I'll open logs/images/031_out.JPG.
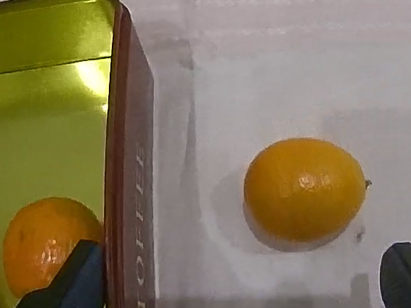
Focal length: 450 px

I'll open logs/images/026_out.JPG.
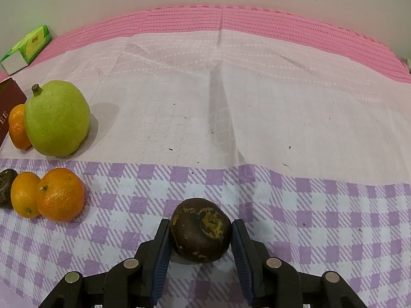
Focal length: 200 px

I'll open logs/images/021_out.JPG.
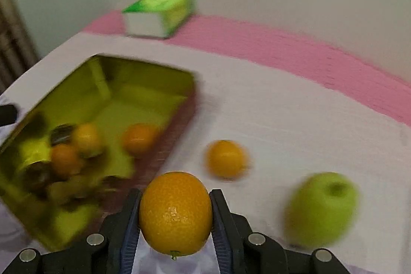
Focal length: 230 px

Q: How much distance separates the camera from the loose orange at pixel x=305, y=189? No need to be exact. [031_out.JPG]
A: 5 inches
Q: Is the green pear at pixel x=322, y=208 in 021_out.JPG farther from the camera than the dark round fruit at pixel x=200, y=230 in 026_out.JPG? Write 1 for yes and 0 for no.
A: 1
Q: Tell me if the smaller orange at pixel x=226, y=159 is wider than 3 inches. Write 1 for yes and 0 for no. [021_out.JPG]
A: 0
